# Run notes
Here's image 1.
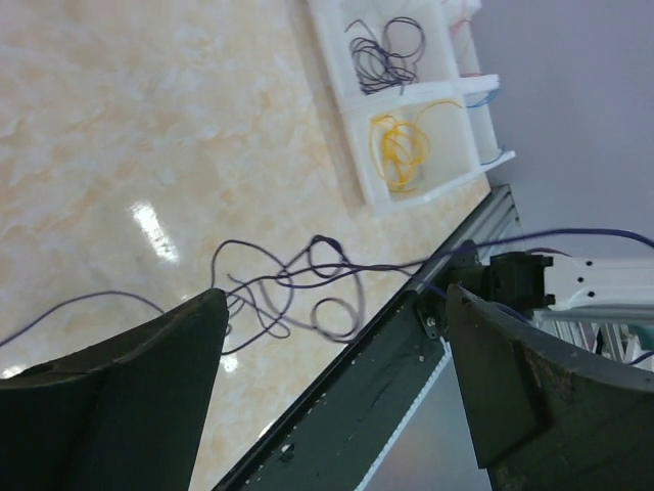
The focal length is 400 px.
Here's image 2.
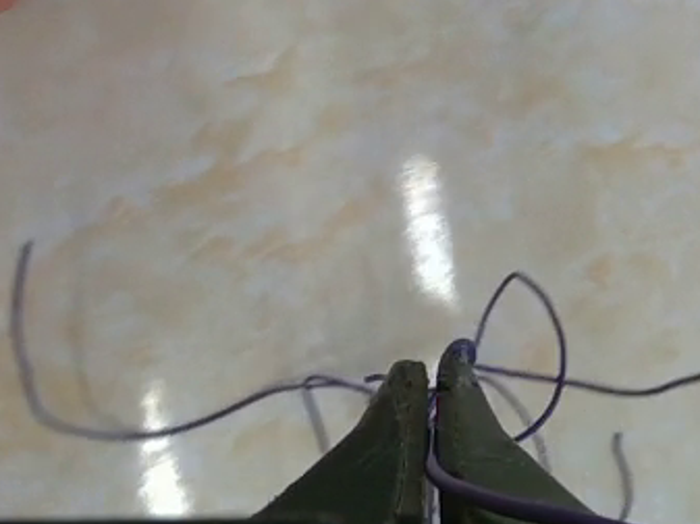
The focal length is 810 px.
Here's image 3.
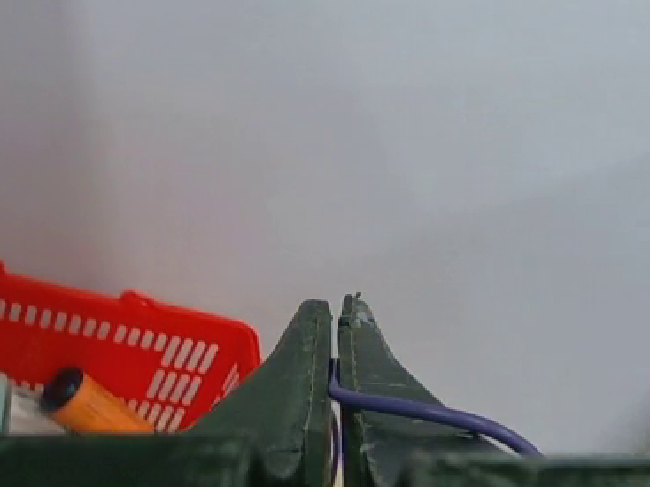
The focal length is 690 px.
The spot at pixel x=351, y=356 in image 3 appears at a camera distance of 0.109 m.
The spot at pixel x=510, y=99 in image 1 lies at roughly 0.721 m from the camera.
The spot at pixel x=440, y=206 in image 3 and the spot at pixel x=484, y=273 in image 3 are 0.132 m apart.
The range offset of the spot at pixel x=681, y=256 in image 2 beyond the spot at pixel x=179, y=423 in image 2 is 0.054 m.
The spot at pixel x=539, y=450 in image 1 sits 0.080 m from the camera.
